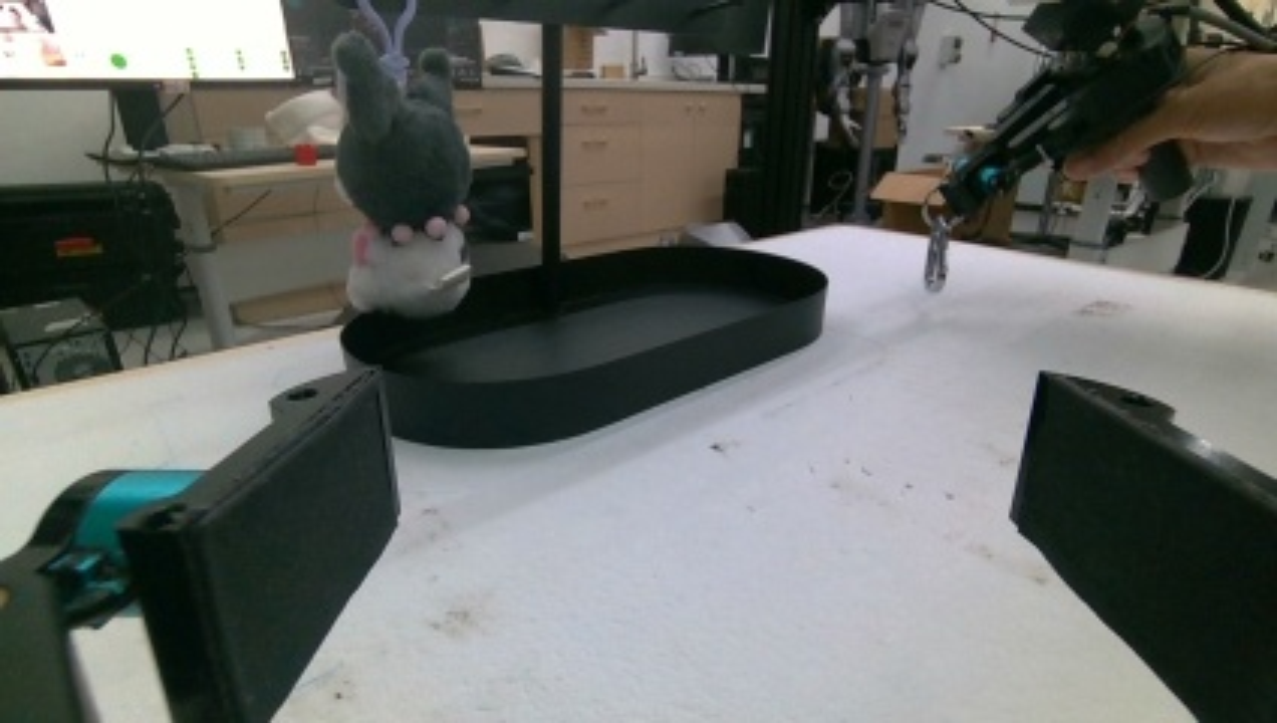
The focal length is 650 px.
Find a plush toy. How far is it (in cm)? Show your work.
Position in the image: (402, 143)
Endpoints: (399, 86), (410, 315)
Size in the image = √((410 - 399)² + (315 - 86)²) = 229 px
True size ≈ 10.4 cm
Distance from the camera = focal length · true size / size in the image = 650 · 10.4 / 229 = 29.5 cm
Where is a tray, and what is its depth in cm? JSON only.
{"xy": [573, 341], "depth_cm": 37.8}
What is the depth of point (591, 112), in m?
3.02
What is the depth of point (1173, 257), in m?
2.29
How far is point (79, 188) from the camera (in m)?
2.19
